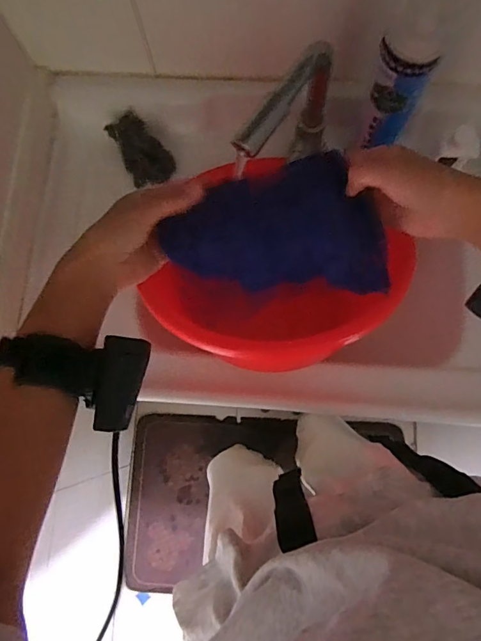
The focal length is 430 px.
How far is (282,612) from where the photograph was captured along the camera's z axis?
0.932ft

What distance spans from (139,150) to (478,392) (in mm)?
611

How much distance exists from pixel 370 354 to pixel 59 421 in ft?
1.479

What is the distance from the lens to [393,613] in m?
0.184

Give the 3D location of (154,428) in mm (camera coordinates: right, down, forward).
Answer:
(-251, 316, 1255)

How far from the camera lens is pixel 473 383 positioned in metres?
0.601

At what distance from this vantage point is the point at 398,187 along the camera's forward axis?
335 millimetres

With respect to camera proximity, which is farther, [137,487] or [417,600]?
[137,487]

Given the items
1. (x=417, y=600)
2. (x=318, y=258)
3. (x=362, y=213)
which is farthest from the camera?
(x=318, y=258)

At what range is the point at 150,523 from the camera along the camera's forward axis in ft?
3.936

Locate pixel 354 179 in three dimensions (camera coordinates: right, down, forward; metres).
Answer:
(0.092, -0.113, 0.346)

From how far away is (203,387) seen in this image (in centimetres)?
60.7

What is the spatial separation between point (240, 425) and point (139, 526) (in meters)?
0.393

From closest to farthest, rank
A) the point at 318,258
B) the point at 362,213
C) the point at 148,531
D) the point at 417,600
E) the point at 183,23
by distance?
the point at 417,600
the point at 362,213
the point at 318,258
the point at 183,23
the point at 148,531

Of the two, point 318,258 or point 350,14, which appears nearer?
point 318,258

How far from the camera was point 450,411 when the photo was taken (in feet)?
1.993

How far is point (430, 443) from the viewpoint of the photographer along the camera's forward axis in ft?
3.639

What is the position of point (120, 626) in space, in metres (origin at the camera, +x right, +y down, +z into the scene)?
(-0.322, 0.822, 1.156)

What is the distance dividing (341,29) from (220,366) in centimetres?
46.7

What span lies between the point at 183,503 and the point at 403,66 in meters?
1.146

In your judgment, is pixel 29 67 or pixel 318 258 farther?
pixel 29 67

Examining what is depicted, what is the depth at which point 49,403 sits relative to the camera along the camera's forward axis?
307 millimetres

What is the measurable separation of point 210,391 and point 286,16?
51.2cm
